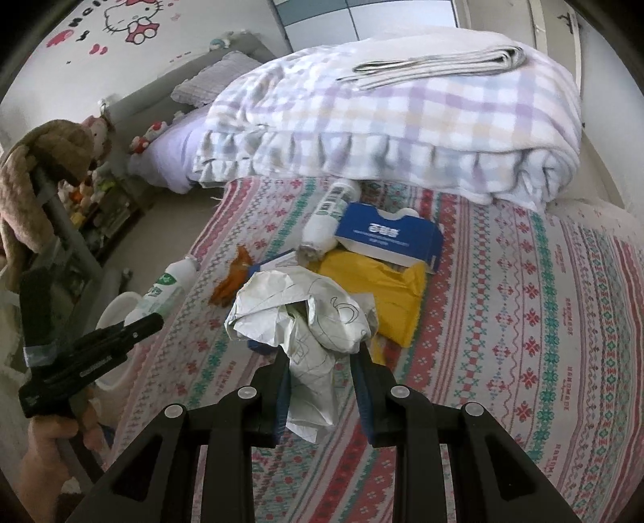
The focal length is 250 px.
(1) farther from camera: the spot at pixel (212, 266) or the spot at pixel (470, 160)?
A) the spot at pixel (470, 160)
B) the spot at pixel (212, 266)
Solution: B
(2) Estimate how far from the lens the spot at pixel (466, 246) is.
A) 22.0 centimetres
B) 12.7 centimetres
C) 7.4 centimetres
D) 4.3 centimetres
Solution: A
(3) In terms of distance from the camera, does the spot at pixel (501, 316) exceed the spot at pixel (387, 371)?
A) No
B) Yes
Solution: B
(4) Looking at this photo, what's the depth of the spot at pixel (126, 220)?
A) 124.4 centimetres
B) 197.1 centimetres
Solution: A
